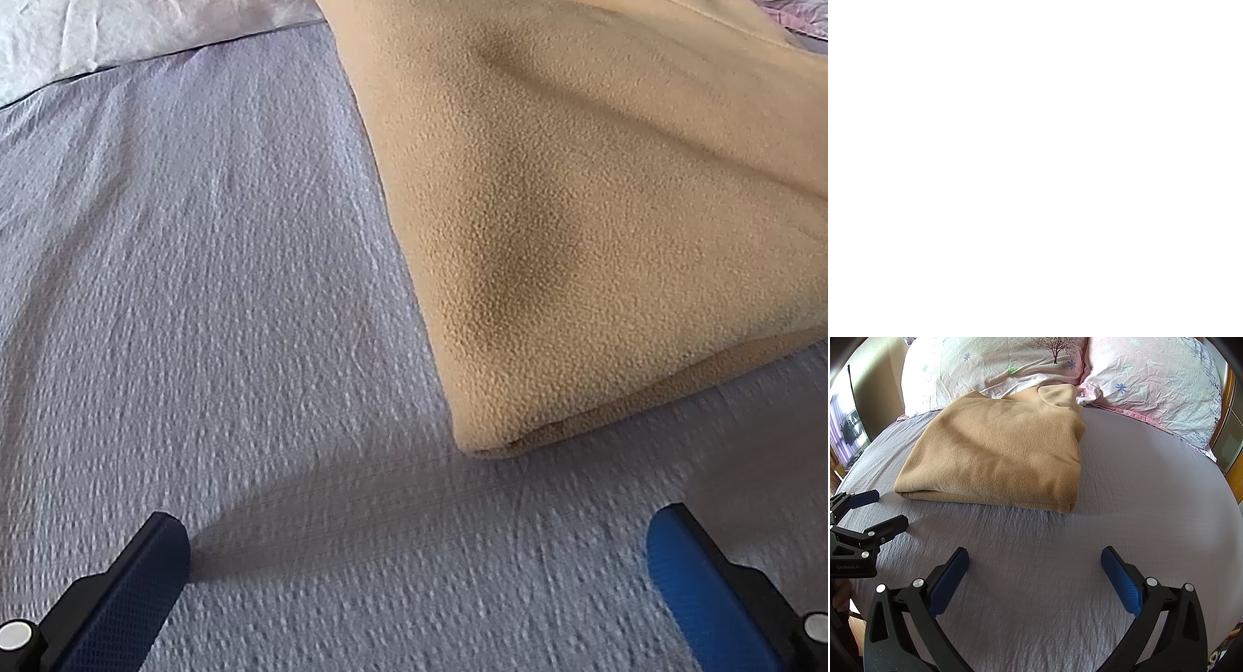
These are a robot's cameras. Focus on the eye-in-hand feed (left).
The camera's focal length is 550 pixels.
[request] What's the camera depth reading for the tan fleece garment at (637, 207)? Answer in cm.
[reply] 12.3
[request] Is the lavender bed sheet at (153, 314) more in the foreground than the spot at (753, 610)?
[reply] No
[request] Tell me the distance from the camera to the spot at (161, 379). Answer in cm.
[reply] 13.4
